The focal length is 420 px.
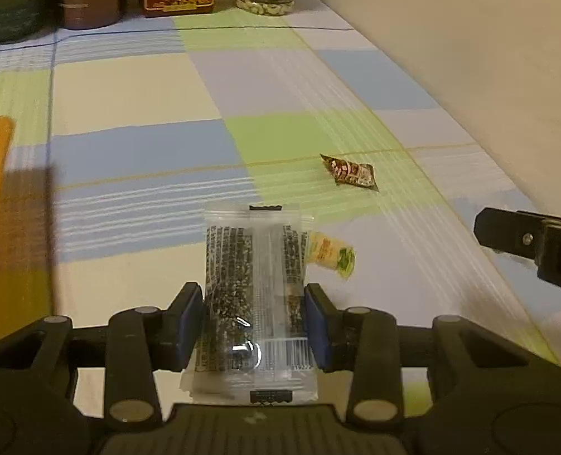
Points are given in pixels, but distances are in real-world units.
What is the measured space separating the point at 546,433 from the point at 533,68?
0.44 m

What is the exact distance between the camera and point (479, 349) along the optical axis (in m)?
0.09

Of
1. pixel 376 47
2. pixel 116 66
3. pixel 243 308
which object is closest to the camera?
pixel 243 308

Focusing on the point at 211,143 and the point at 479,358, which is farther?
the point at 211,143

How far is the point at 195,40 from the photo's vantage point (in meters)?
0.50

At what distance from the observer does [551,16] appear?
326 millimetres

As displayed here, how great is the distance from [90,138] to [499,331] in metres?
0.39

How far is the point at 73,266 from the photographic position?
0.27 metres

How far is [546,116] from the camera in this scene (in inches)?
14.64

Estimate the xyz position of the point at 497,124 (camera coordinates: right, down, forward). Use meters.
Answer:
(0.259, -0.116, 0.437)

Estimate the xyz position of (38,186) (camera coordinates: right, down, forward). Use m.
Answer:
(-0.201, -0.031, 0.304)

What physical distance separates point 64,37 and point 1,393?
0.56 m

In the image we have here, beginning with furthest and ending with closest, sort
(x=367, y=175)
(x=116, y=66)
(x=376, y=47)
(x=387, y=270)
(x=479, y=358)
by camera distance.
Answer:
(x=376, y=47) > (x=116, y=66) > (x=367, y=175) > (x=387, y=270) > (x=479, y=358)

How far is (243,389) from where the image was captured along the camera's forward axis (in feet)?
0.45

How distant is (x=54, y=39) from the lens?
18.18 inches

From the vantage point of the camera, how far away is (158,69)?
0.45m

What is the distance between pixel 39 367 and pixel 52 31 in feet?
1.88

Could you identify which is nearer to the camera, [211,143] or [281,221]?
[281,221]

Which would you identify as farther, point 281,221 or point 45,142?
point 45,142

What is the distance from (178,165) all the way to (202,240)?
0.08 meters

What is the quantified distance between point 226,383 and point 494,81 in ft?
1.48

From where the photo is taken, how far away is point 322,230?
33.1 centimetres

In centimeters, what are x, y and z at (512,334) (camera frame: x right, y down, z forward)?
(18.8, 9.0, 29.4)
